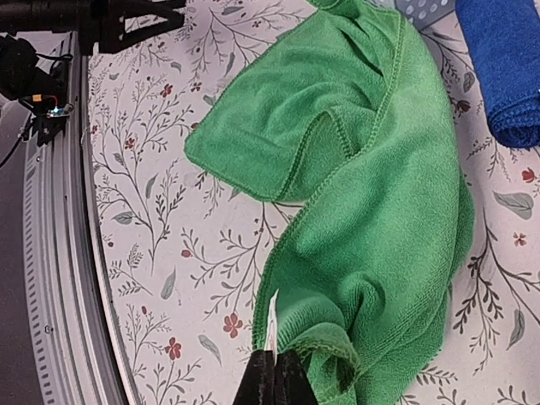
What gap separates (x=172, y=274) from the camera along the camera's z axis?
0.963 feet

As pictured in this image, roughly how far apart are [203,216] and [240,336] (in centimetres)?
11.0

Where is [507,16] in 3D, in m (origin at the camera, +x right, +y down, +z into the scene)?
(0.178, -0.137, 0.184)

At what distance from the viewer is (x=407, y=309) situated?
180 mm

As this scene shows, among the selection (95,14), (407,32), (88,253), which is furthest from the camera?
(88,253)

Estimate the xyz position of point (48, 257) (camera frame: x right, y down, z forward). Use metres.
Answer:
(-0.287, 0.074, 0.375)

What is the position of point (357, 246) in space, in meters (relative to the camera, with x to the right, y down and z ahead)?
(0.057, 0.029, 0.215)

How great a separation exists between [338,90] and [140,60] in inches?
12.12

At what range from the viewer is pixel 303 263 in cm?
22.1

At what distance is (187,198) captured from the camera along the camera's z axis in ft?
1.03

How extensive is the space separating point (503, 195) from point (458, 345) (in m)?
0.11

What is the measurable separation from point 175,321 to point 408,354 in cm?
19.1

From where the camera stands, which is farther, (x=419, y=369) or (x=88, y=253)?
(x=88, y=253)

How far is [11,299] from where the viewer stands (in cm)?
38.8

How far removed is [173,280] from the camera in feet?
0.95

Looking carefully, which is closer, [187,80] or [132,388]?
[132,388]

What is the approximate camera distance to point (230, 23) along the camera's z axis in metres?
0.38

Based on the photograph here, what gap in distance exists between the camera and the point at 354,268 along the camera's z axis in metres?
0.22

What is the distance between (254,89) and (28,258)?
385 mm

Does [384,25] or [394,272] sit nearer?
[394,272]

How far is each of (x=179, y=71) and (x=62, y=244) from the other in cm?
26.1

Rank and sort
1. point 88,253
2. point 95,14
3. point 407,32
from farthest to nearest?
point 88,253
point 95,14
point 407,32

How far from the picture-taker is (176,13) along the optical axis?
28.9cm
